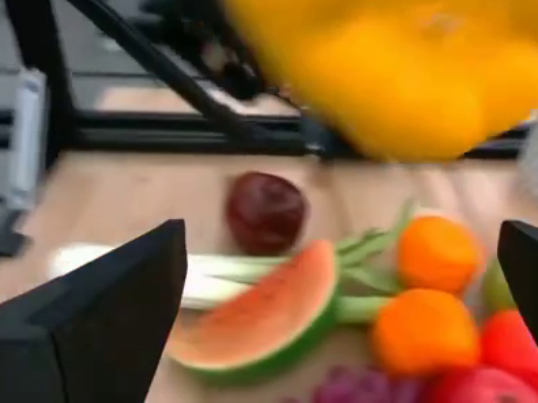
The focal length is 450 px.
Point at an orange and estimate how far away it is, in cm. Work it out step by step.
Location: (440, 258)
Endpoints: (398, 247), (483, 259)
Apparent size = √((483 - 398)² + (259 - 247)²) = 86 px
True size ≈ 7.4 cm
Depth = focal length · true size / apparent size = 450 · 7.4 / 86 = 38.7 cm
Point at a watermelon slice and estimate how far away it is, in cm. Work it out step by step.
Location: (247, 341)
Endpoints: (194, 371), (336, 282)
Apparent size = √((336 - 194)² + (371 - 282)²) = 168 px
True size ≈ 11.5 cm
Depth = focal length · true size / apparent size = 450 · 11.5 / 168 = 30.8 cm
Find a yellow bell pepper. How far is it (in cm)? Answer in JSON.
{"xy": [407, 14], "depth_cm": 9.5}
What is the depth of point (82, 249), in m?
0.358
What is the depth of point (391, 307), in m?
0.322
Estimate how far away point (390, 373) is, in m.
0.304
